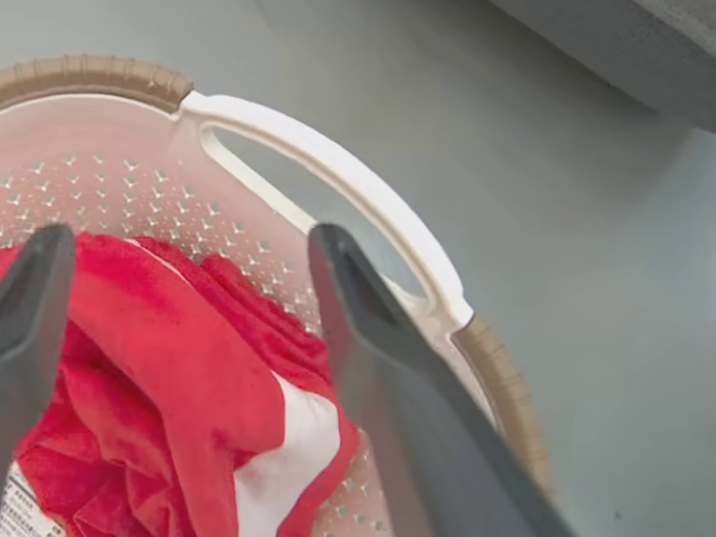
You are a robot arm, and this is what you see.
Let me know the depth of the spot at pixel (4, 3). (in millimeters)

About 340 millimeters.

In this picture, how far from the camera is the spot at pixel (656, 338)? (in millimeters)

Its depth is about 419 millimeters.

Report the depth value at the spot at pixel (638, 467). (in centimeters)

Its depth is about 39.4 centimeters.

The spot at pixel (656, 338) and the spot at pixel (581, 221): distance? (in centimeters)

The distance is about 8.0 centimeters.

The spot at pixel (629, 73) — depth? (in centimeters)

37.5 centimeters.

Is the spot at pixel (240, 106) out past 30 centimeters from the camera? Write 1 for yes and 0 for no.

0

